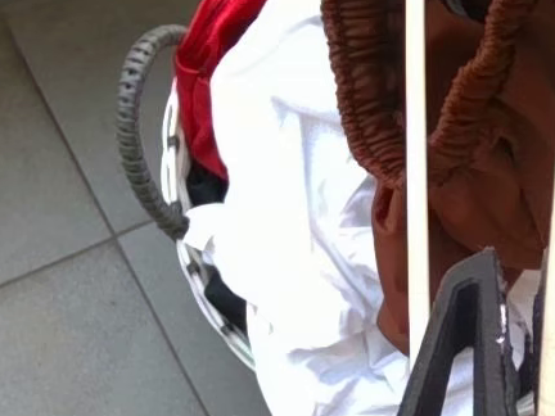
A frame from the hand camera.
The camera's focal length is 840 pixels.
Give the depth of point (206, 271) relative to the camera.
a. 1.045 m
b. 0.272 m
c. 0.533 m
c
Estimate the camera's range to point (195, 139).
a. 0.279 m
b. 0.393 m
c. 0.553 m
c
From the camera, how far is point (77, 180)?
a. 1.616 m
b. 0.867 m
b
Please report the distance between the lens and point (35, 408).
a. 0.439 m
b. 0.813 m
b
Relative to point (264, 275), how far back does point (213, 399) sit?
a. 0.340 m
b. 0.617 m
a
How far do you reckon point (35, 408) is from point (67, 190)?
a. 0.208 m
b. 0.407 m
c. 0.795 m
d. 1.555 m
a
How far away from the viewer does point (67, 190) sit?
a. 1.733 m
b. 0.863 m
b
